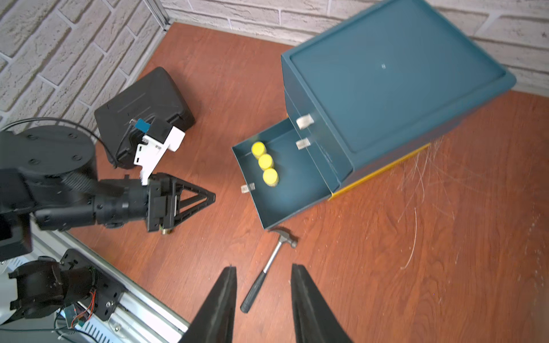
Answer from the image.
Q: distance camera the cans at <265, 161>
A: 91 cm B: 10 cm C: 21 cm D: 44 cm
A: D
Q: How far is point <332, 243> to the cans at <265, 161>?
A: 21 cm B: 30 cm
A: A
Q: How far off is point <91, 260> from whoever took this picture?
A: 48 cm B: 32 cm
A: A
Q: Can you see whether point <218, 54> or point <363, 213> is farther from the camera?
A: point <363, 213> B: point <218, 54>
A: B
Q: Is point <133, 309> less than 20 cm from the camera?
A: Yes B: No
A: B
Q: Check which of point <62, 22> and point <364, 193> is farther from the camera.
A: point <364, 193> B: point <62, 22>
A: B
